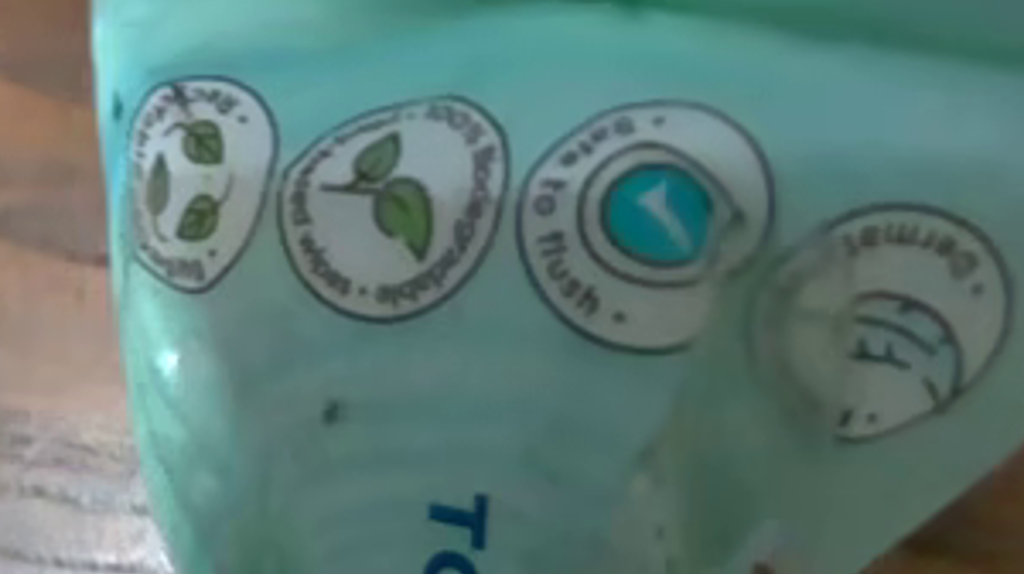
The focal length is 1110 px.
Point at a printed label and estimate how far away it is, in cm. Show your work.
Position in the image: (397, 186)
Endpoints: (291, 264), (505, 157)
Apparent size = sqrt((505 - 291)^2 + (264 - 157)^2) = 239 px
Real size ≈ 1.8 cm
Distance from the camera = focal length * real size / apparent size = 1110 * 1.8 / 239 = 8.4 cm
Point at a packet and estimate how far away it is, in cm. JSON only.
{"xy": [670, 186], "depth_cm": 8.3}
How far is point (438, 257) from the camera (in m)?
0.081
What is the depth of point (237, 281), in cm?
8.4
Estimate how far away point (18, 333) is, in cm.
10.2
